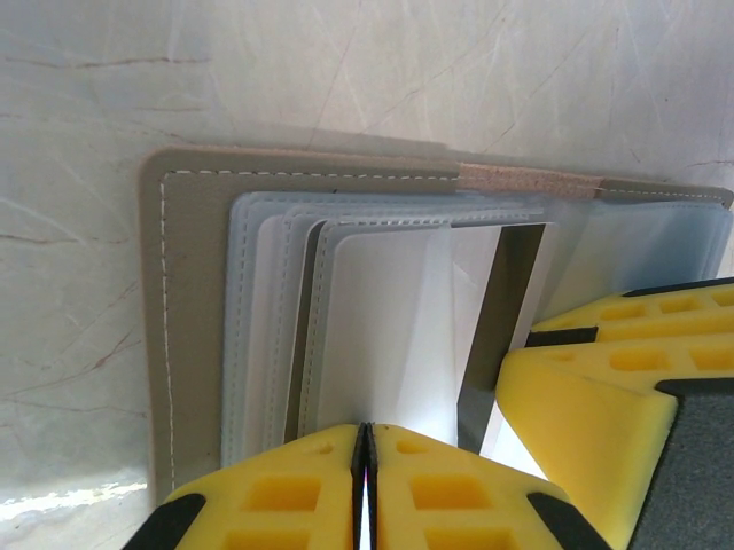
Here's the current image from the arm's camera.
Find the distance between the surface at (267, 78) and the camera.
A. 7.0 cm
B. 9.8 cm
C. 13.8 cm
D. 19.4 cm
A.
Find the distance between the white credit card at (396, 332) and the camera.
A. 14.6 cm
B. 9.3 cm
B.
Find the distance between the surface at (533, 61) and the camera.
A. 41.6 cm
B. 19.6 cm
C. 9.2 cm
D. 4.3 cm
C.
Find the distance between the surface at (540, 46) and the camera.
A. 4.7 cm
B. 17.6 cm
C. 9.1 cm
C.
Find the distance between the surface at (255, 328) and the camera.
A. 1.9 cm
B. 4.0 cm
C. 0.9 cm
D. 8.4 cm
D.
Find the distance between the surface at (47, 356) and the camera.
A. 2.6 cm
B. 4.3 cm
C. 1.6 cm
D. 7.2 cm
D.
